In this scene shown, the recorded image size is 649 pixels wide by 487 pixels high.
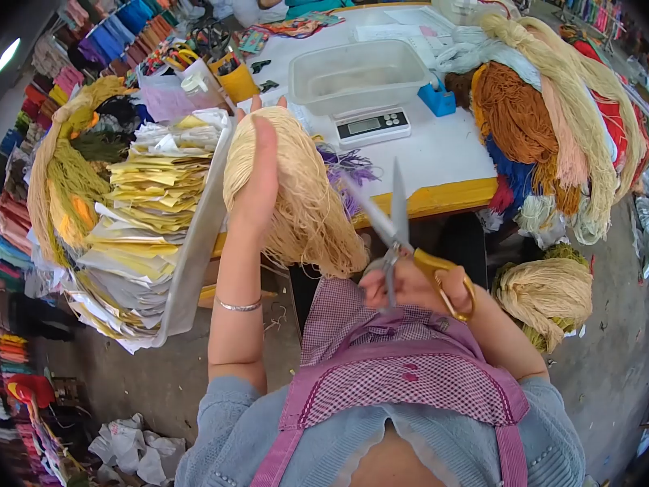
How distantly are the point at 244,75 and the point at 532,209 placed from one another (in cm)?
73.3

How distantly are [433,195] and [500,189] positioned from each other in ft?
0.464

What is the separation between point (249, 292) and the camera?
29.2 centimetres

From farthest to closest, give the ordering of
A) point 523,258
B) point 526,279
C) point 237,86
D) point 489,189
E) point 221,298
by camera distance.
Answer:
point 523,258
point 526,279
point 237,86
point 489,189
point 221,298

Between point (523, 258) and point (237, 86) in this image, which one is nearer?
point (237, 86)

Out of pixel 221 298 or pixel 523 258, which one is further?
pixel 523 258

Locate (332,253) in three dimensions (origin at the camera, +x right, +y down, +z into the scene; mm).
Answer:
(14, 17, 439)

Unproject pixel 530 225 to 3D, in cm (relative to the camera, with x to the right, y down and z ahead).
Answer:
(43.3, -3.9, 39.7)

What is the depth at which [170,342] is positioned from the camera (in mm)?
1102

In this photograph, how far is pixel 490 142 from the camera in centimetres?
38.0

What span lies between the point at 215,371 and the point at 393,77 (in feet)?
2.162

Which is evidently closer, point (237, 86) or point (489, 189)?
point (489, 189)

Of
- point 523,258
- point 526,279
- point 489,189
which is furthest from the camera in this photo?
point 523,258

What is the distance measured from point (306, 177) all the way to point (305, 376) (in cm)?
23.6

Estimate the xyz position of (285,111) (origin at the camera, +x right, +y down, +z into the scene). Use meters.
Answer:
(-0.045, -0.152, 0.259)

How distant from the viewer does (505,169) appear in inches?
14.63

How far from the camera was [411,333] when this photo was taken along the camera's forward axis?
428 mm

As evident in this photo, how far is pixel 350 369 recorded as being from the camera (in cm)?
27.2

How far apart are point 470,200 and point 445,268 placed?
0.234 meters

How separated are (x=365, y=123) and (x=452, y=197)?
22.6 cm

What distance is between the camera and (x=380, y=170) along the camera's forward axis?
0.460m

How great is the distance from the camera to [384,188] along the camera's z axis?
446mm

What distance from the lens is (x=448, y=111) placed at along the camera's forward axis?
1.464 feet
